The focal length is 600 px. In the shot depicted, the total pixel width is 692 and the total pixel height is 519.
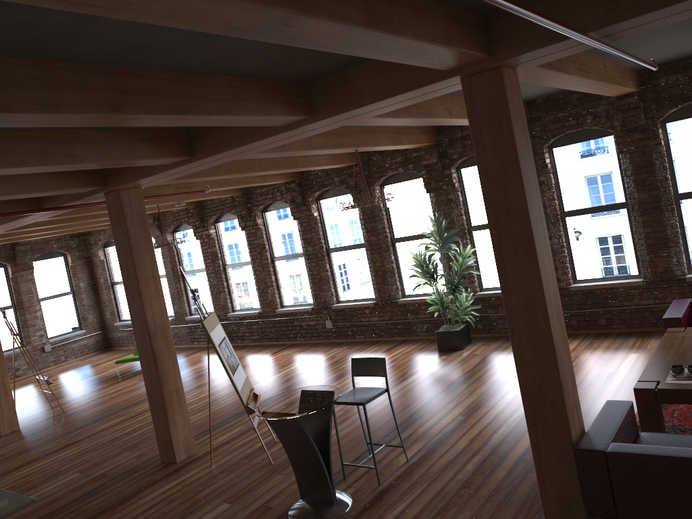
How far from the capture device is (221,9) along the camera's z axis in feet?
6.76

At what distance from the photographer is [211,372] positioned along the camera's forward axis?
426 inches

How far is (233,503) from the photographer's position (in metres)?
5.36

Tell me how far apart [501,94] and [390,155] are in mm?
6098

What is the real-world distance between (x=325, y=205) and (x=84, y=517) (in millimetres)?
6708

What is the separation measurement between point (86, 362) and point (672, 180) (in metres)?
13.2

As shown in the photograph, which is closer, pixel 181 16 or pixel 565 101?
pixel 181 16

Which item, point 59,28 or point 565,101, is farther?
point 565,101

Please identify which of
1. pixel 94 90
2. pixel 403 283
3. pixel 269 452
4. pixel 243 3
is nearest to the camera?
pixel 243 3

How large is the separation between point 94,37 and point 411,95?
221cm

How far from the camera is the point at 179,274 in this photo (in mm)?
13891

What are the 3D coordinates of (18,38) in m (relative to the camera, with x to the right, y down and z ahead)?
(-1.44, -0.85, 2.63)

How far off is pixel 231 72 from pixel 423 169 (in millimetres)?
6075

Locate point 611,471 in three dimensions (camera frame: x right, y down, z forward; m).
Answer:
(1.64, 1.47, 3.68)

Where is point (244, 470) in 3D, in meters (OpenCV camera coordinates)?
(-1.02, 2.41, 6.06)

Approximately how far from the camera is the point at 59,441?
329 inches

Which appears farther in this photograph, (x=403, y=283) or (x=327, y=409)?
(x=403, y=283)

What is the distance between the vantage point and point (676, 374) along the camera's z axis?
4759 millimetres

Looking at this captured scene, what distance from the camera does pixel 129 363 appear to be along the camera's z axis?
13.3m

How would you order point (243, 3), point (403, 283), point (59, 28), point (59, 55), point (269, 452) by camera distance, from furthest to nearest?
point (403, 283) > point (269, 452) > point (59, 55) > point (59, 28) > point (243, 3)

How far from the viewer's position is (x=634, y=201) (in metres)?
7.92

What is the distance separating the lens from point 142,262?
661cm

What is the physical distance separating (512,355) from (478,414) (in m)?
2.05
